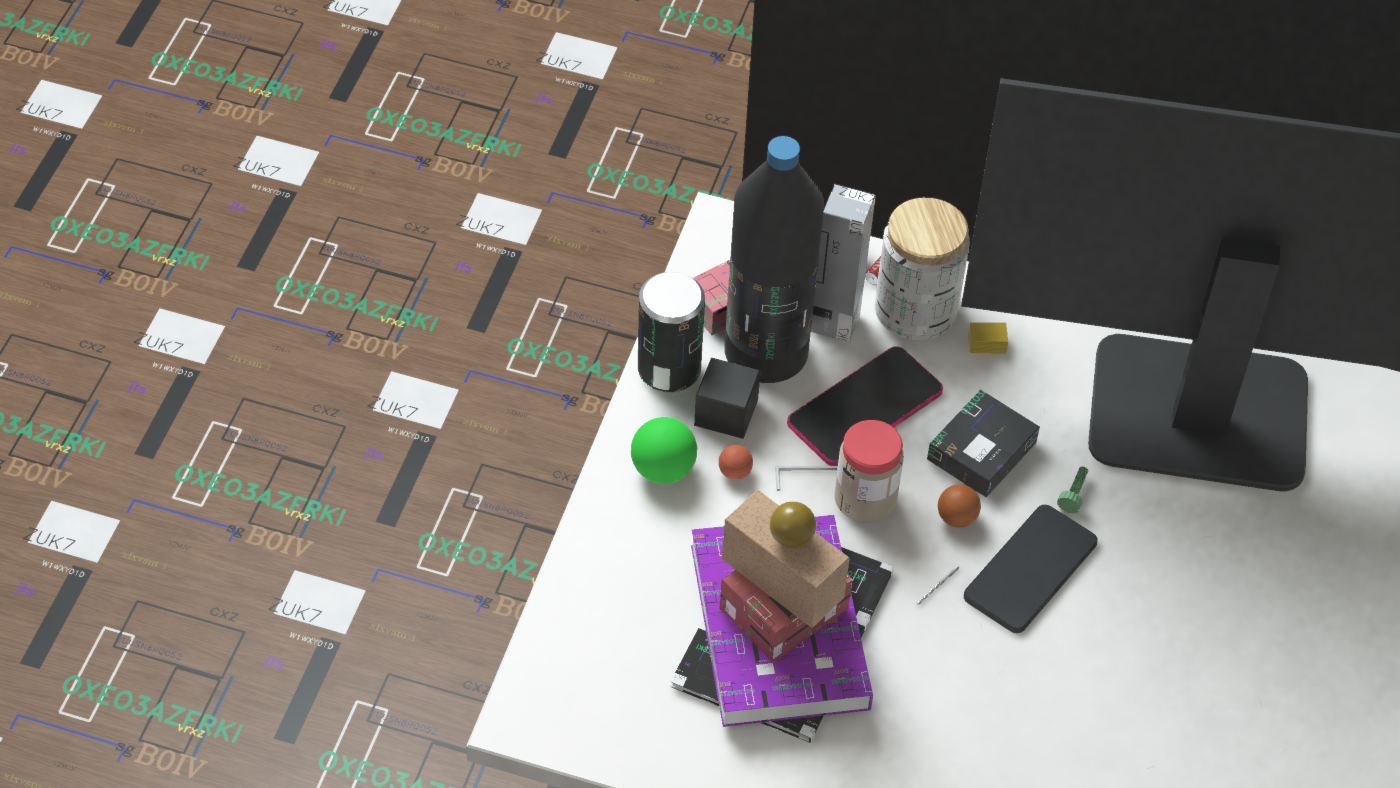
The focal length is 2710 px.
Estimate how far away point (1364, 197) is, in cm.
249.7
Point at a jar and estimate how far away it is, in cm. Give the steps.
Position in the image: (922, 269)
Edge pixels: (910, 339), (933, 198)
Apparent size = sqrt((933 - 910)^2 + (339 - 198)^2) = 143 px
True size: about 15.3 cm
Distance from the camera = focal length * true size / apparent size = 2710 * 15.3 / 143 = 290.0 cm
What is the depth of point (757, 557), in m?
2.502
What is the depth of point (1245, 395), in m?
2.796
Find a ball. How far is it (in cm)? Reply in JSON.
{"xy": [792, 524], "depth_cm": 245.2}
